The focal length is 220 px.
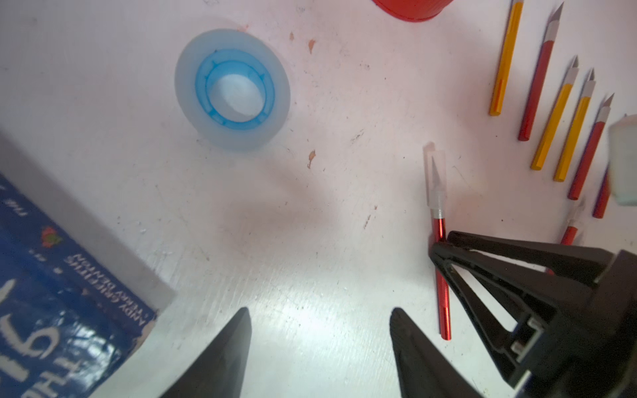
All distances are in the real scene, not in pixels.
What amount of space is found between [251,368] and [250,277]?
50mm

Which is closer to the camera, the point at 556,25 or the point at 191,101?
the point at 191,101

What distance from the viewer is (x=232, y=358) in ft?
0.251

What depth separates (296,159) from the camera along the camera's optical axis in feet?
0.435

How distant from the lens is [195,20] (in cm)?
11.1

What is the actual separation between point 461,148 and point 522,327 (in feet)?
0.391

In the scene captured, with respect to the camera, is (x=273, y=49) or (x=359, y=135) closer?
(x=273, y=49)

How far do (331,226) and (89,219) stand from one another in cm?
11.9

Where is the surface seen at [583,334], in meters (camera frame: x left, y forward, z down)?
(-0.117, 0.099, 0.058)

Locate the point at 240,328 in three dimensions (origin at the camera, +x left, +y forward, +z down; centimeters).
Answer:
(3.0, 8.4, 4.7)

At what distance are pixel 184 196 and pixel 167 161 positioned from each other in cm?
1.8

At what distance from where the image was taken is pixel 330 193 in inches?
5.56

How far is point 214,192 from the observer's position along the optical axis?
0.385 ft

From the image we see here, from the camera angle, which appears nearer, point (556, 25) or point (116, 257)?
point (116, 257)

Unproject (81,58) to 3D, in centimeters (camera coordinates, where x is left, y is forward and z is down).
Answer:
(10.4, 9.6, -5.6)

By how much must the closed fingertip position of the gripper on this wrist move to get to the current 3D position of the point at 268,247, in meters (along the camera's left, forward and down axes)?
(0.030, 0.033, -0.022)

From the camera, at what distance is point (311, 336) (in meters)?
0.140

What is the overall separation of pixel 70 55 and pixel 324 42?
0.397 feet

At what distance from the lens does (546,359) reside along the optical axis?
4.44 inches

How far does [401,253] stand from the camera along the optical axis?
0.536ft

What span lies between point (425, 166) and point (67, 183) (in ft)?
0.667

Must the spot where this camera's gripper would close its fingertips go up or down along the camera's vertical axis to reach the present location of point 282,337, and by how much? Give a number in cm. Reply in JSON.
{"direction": "down", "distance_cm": 2.9}

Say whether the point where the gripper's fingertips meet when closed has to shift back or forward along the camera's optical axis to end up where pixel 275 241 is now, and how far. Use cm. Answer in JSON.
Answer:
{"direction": "forward", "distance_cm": 3.5}

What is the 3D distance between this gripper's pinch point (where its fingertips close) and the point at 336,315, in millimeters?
57

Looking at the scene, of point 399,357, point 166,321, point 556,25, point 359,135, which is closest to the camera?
point 399,357

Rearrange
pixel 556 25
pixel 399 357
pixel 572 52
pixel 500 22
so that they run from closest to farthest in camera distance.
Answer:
pixel 399 357, pixel 500 22, pixel 556 25, pixel 572 52

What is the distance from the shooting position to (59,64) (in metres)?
0.094
